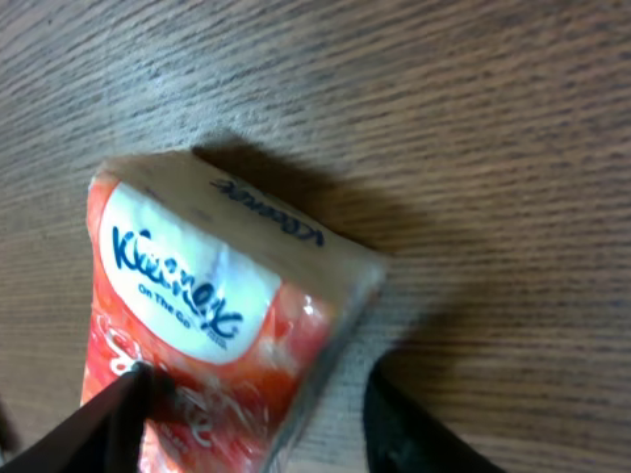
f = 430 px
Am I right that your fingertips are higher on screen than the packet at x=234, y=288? no
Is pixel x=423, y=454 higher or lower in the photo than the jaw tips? lower
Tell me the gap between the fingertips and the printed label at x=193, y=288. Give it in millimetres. 34 millimetres
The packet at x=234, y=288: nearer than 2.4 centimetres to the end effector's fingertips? no
